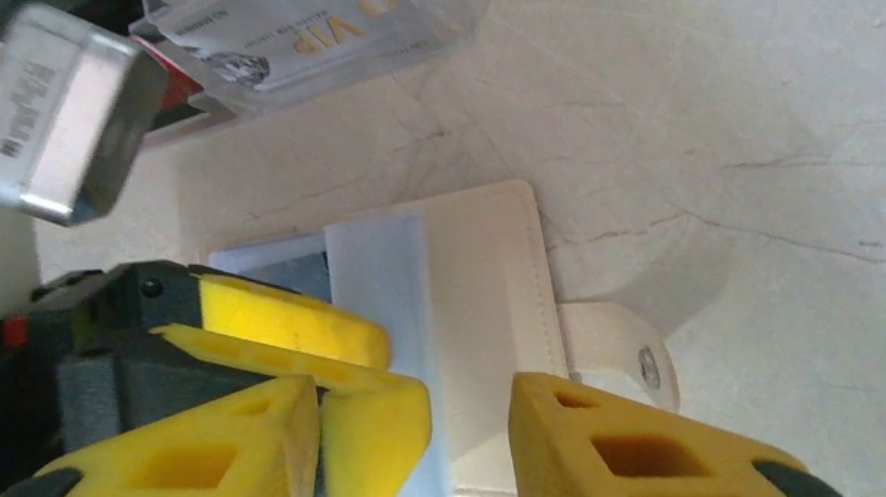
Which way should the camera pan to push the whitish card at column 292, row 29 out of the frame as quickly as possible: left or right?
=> right
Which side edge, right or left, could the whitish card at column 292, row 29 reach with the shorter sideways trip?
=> left
